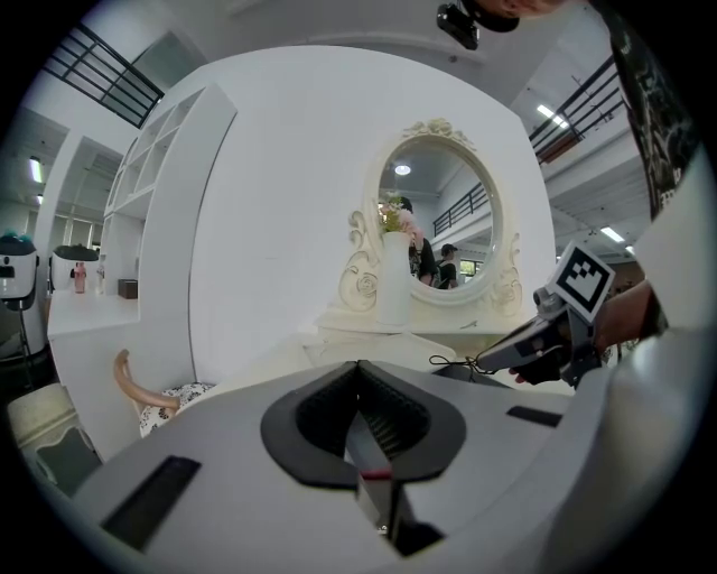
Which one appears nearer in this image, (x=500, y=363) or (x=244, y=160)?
(x=500, y=363)

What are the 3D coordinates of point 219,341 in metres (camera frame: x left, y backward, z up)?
(0.598, -0.590, -0.246)

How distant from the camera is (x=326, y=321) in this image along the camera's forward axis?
1.398ft

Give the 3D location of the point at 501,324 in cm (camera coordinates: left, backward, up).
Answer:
(-46.6, -44.4, -13.0)

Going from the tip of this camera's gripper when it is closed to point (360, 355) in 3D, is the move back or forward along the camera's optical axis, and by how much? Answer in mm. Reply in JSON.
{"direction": "forward", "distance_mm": 152}

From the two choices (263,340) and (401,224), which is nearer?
(401,224)

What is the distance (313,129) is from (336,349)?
0.787 meters

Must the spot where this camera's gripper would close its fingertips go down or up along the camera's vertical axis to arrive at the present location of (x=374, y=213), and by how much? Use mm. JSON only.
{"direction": "up", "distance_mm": 268}

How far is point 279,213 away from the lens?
1.781 ft

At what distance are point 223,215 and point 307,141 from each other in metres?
0.459

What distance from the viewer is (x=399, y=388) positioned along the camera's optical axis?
72mm

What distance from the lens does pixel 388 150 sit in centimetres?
48.9

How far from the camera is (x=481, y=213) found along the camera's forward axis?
0.516 metres

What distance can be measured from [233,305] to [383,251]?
597 mm

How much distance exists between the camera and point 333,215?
0.518 meters

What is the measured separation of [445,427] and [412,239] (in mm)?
451

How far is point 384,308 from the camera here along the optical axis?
42.2 cm

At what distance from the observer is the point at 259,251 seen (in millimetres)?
556

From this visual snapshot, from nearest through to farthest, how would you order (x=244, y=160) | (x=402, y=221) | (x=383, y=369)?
1. (x=383, y=369)
2. (x=402, y=221)
3. (x=244, y=160)

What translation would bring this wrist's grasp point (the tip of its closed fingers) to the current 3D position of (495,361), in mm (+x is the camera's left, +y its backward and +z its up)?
(-154, -46, -37)

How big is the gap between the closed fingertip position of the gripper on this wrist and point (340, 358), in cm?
15.7

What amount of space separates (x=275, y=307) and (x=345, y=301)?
257 mm

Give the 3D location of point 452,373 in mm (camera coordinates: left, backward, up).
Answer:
(-154, -236, -146)

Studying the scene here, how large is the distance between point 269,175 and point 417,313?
0.737 m

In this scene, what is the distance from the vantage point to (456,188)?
0.523 meters

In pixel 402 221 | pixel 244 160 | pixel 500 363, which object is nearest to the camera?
pixel 500 363

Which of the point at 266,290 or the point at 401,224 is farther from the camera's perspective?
the point at 266,290
